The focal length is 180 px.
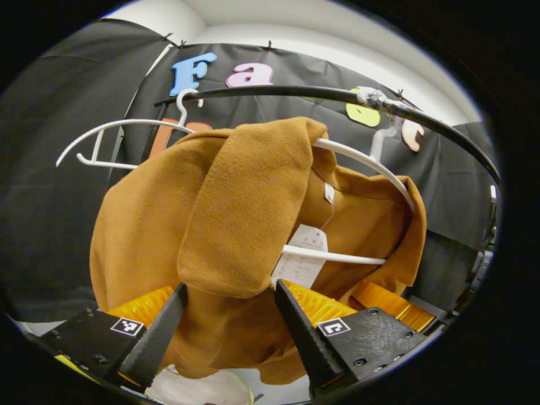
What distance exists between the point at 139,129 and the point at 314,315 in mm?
942

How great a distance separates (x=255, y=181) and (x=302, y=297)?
0.09 meters

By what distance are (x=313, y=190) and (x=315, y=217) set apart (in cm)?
2.8

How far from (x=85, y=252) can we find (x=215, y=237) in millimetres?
1019

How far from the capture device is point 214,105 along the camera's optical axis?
63.2 cm

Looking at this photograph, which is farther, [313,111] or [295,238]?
[313,111]

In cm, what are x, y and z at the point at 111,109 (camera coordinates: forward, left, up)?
(46.5, 67.9, 50.0)

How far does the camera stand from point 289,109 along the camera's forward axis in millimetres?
635

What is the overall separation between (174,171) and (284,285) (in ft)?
0.38

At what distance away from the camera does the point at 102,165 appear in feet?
0.51

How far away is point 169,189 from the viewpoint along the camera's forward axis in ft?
0.29

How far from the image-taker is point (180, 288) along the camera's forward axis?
9.1 centimetres

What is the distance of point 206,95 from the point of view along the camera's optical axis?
0.22 m

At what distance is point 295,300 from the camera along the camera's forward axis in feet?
0.33

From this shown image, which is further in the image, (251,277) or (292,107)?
(292,107)

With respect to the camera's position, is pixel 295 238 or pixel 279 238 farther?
pixel 295 238

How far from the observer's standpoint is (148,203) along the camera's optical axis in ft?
0.27

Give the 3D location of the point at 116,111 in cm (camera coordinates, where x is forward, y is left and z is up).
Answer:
(49.3, 66.8, 50.1)

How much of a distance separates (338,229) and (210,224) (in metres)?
0.13

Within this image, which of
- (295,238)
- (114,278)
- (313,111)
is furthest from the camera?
(313,111)

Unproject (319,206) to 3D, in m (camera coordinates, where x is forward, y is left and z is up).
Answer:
(0.149, -0.042, -0.004)

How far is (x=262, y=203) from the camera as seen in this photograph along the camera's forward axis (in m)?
0.09

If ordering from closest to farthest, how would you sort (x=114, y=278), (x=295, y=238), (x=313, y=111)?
(x=114, y=278), (x=295, y=238), (x=313, y=111)
